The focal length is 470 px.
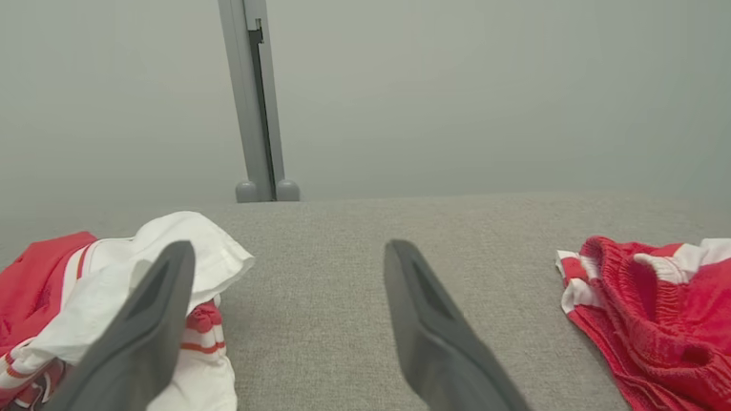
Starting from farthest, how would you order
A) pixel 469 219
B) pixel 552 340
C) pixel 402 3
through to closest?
pixel 402 3 → pixel 469 219 → pixel 552 340

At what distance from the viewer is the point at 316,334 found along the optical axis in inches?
11.84

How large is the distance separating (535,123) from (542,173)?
0.087 metres

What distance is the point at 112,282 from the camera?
205mm

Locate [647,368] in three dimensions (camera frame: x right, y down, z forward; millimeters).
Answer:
(141, 83, 262)

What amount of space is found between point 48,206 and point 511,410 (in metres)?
0.956

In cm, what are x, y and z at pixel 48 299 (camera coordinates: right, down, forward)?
(-18.3, 5.5, 24.4)

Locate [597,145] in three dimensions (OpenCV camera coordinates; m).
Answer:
(0.346, -0.091, 0.784)

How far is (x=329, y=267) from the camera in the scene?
14.42 inches

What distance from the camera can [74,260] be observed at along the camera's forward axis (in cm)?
25.9

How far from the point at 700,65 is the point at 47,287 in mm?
837

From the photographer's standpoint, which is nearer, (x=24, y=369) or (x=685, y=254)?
(x=24, y=369)

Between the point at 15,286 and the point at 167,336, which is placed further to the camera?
the point at 15,286

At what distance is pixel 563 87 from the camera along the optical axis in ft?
2.420

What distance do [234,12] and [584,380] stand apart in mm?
625

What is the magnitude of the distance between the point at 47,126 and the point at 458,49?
68.0cm

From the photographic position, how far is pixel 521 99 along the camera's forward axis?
2.446 feet

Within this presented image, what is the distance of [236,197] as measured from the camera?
0.816 metres

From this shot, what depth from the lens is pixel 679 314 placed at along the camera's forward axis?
0.969 feet

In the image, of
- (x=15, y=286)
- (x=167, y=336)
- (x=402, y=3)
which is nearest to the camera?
(x=167, y=336)

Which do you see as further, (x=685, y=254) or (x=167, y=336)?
(x=685, y=254)

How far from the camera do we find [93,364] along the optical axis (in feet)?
0.214

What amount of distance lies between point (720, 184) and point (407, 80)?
1.696 feet
